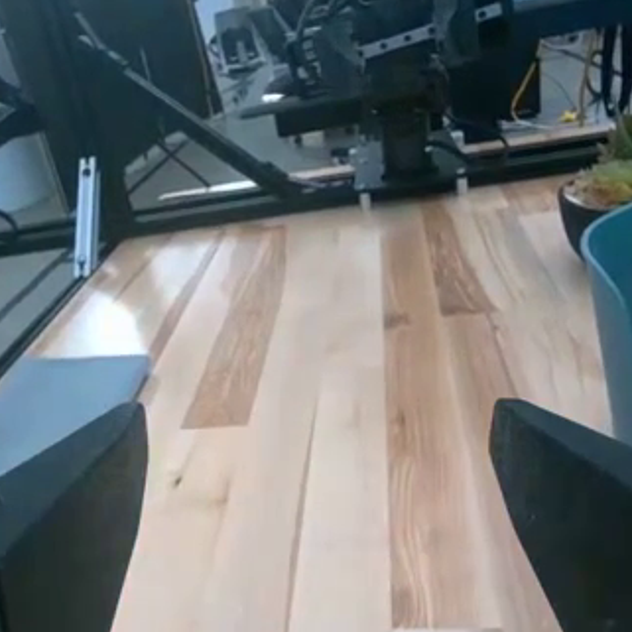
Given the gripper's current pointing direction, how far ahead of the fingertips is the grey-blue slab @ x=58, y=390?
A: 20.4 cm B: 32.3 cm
B: 32.3 cm

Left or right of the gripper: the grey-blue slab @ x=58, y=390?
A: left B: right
A: left

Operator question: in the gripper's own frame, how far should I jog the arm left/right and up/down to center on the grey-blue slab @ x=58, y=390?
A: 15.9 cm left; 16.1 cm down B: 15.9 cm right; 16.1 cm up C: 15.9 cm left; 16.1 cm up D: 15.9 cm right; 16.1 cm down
A: 15.9 cm left; 16.1 cm down

